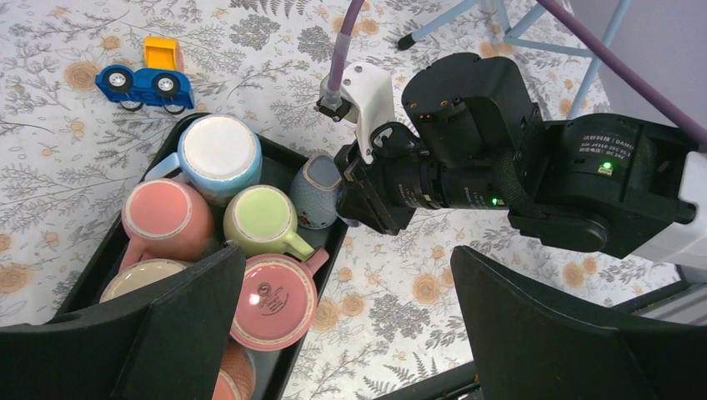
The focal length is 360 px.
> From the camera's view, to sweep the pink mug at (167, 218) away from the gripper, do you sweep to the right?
no
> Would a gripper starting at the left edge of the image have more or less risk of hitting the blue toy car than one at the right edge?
more
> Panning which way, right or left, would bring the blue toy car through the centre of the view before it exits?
left
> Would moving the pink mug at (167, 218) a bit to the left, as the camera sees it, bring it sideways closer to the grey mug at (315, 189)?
no
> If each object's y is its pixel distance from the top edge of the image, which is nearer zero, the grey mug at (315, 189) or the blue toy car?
the blue toy car
